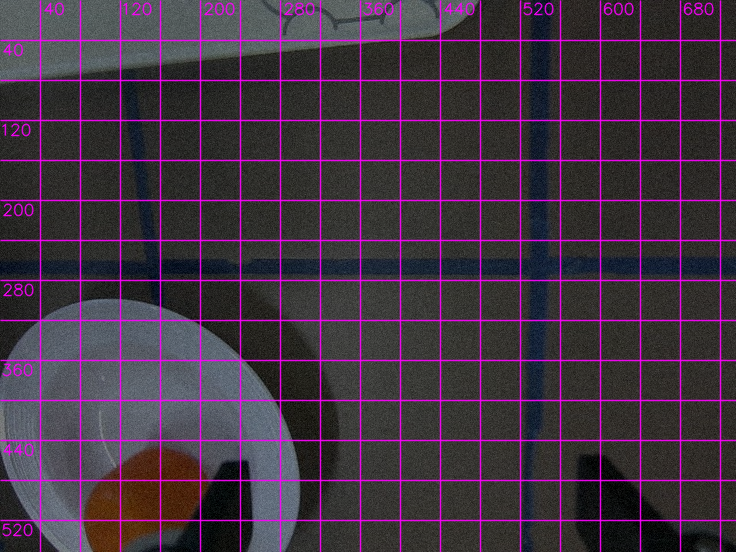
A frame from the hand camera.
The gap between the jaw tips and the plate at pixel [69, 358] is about 28.4 cm.
